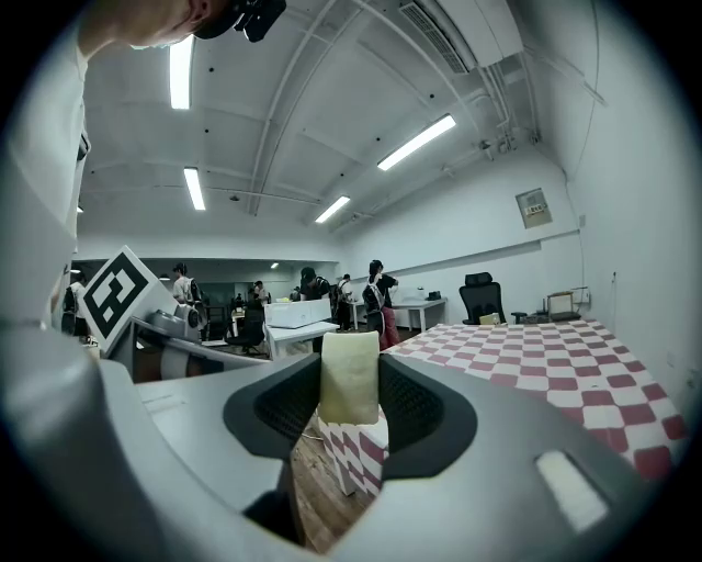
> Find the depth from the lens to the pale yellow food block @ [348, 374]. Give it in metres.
It's about 0.093 m away.
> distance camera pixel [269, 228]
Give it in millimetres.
4219 mm or so.
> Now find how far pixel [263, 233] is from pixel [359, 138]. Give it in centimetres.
It's about 331.0 cm.
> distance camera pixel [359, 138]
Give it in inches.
About 87.5 in.
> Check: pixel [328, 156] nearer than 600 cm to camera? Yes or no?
Yes.
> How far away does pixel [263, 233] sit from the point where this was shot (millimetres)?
The camera is 4130 mm from pixel [263, 233].
